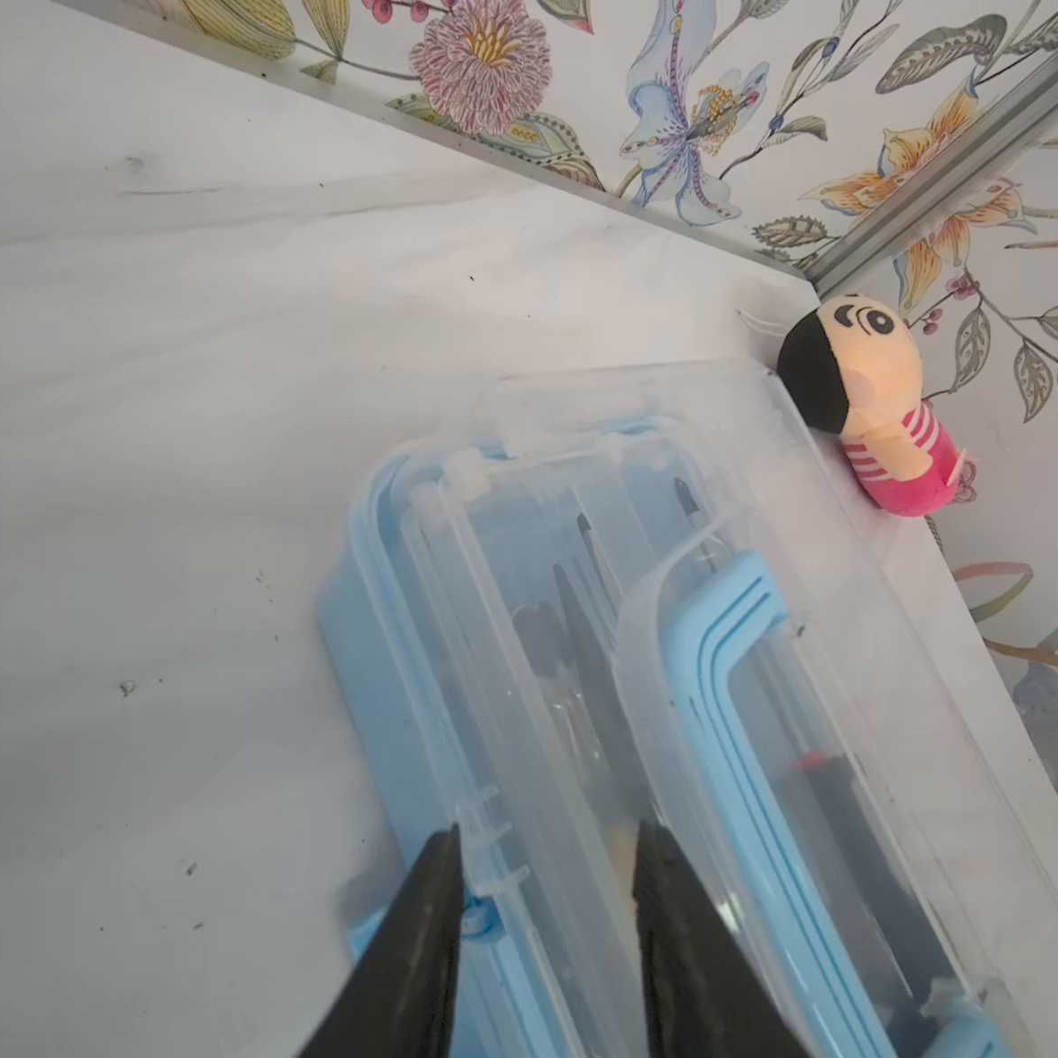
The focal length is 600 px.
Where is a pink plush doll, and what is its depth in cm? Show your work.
Position in the image: (850, 371)
Edge pixels: (819, 310), (932, 510)
Apparent size = √((932 - 819)² + (510 - 310)²) = 230 px
Real size ≈ 17.3 cm
Distance from the camera = focal length · real size / apparent size = 600 · 17.3 / 230 = 45.1 cm
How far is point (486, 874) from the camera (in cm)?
14.3
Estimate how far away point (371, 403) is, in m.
0.267
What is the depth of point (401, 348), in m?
0.289
